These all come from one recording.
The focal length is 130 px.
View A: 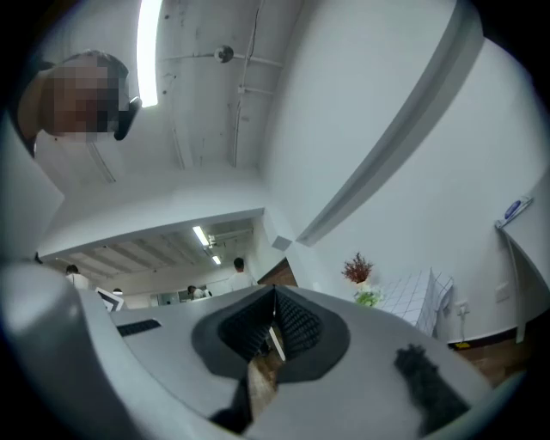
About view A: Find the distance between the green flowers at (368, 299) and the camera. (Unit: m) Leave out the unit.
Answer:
0.53
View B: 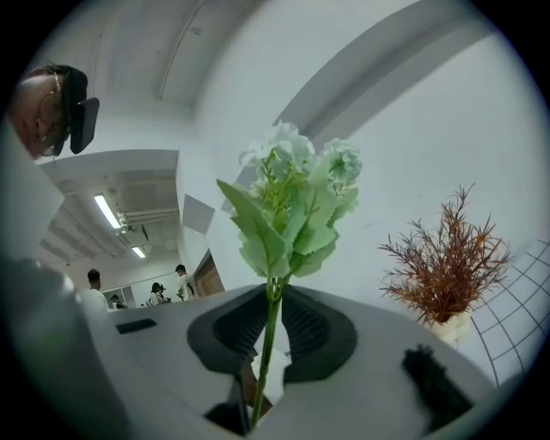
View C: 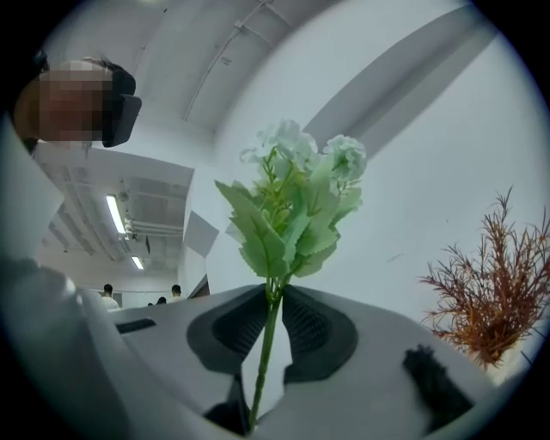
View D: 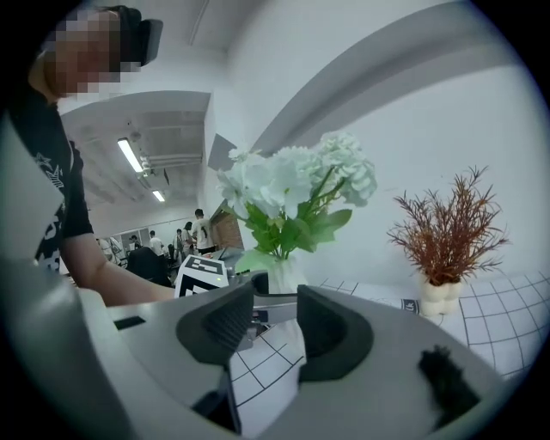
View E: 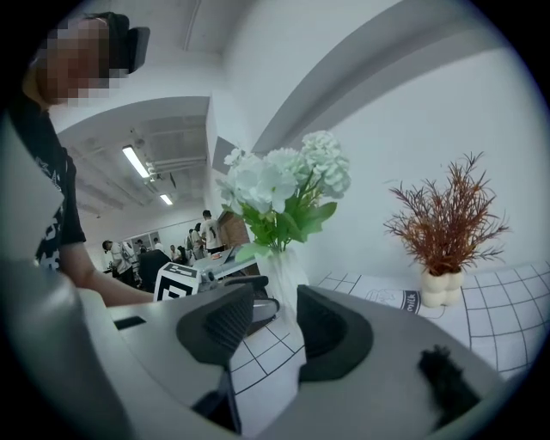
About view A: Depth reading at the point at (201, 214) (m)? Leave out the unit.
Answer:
1.62
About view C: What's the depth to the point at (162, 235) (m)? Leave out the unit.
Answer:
2.34
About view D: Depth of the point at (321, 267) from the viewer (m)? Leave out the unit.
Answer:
0.66
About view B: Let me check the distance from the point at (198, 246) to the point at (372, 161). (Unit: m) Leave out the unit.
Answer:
1.86
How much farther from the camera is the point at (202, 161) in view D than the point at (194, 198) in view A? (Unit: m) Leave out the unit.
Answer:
0.88
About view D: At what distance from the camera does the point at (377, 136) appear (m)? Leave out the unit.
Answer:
0.33
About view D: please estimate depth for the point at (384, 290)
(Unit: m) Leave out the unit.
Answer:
0.29
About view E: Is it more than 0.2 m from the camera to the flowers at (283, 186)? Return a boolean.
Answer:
False
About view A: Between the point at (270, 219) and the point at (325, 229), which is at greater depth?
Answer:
point at (270, 219)
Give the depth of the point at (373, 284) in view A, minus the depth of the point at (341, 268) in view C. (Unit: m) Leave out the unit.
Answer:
0.48
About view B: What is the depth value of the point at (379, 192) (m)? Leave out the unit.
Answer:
0.33
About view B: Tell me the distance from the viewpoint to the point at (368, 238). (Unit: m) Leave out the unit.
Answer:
0.37
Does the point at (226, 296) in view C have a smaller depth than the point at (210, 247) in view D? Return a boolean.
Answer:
True
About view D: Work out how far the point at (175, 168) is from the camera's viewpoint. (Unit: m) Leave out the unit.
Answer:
2.93
